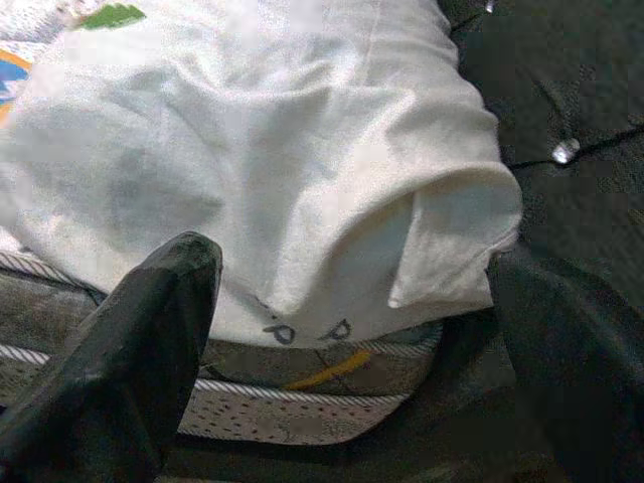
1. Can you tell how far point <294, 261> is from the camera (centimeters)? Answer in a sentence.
The distance between the lens and point <294, 261> is 22.9 cm.
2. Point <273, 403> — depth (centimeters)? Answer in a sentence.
The distance between the lens and point <273, 403> is 33.8 cm.
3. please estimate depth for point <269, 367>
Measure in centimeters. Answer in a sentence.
Seen from the camera, point <269, 367> lies at a depth of 31.1 cm.
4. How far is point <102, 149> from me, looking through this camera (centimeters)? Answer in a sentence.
Point <102, 149> is at a depth of 23.1 cm.
